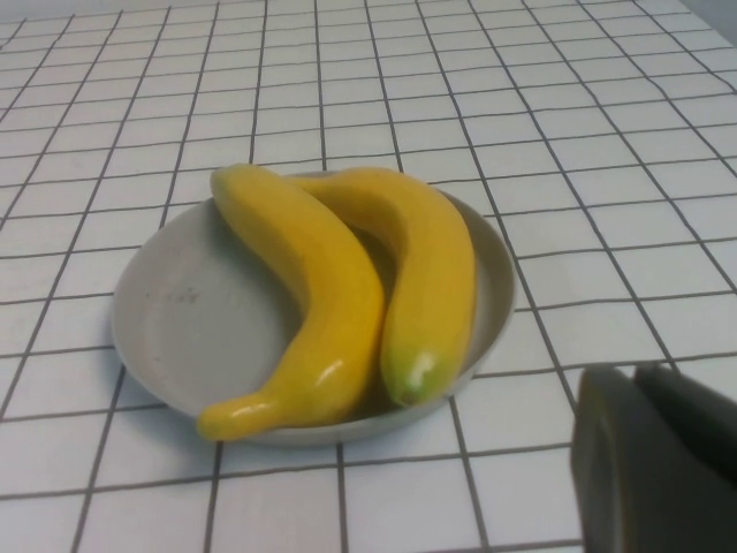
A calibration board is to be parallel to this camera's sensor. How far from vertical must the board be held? 40°
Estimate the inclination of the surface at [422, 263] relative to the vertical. 76°
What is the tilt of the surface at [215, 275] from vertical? 89°
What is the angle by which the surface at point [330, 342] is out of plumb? 83°
